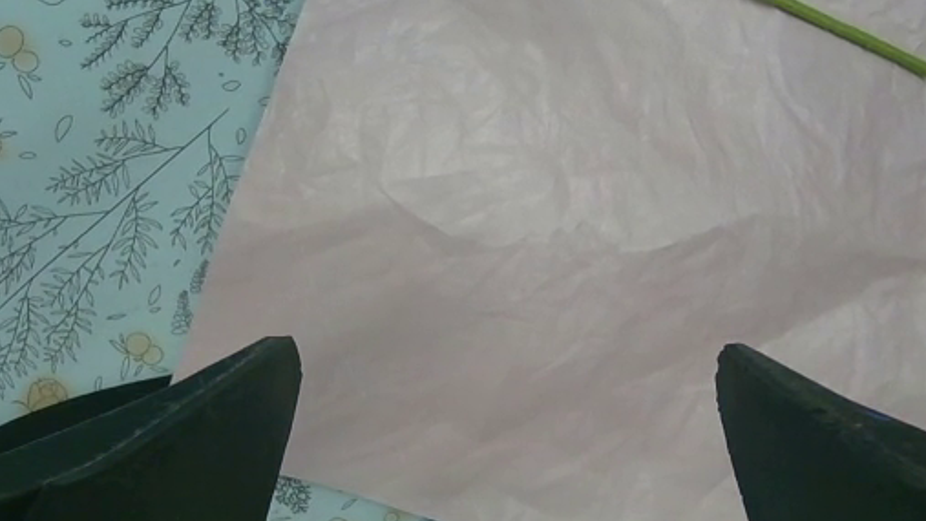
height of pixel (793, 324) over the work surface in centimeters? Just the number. 0.0
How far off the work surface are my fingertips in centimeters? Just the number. 15.9
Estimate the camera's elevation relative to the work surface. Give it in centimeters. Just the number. 30.6
